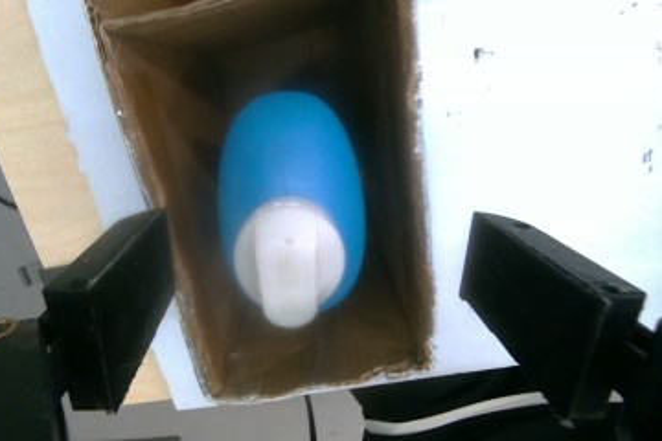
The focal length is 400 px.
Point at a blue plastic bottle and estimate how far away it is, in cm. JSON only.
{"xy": [289, 180], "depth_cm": 12.6}
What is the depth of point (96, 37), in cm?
12.7
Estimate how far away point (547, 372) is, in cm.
7.5
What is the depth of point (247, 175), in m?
0.131
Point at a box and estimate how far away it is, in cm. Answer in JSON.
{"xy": [227, 67], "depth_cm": 27.8}
